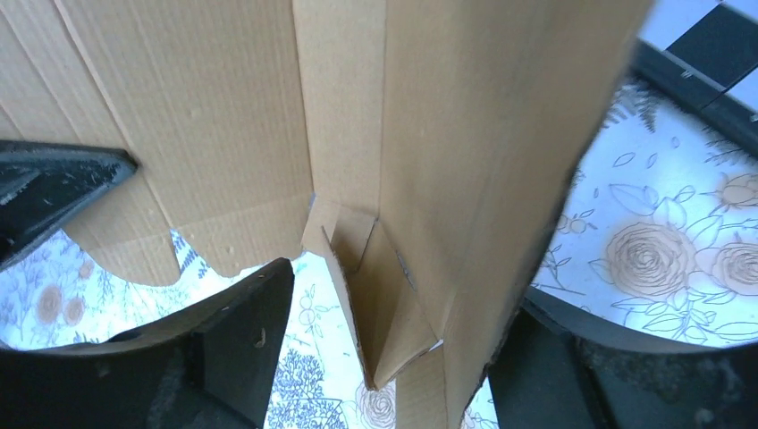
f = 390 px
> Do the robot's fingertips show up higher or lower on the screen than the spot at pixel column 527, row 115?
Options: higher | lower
lower
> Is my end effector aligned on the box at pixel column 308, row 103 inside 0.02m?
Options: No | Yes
No
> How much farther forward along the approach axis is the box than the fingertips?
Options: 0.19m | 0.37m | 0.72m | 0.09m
0.09m
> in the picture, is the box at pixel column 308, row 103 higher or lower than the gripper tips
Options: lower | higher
higher
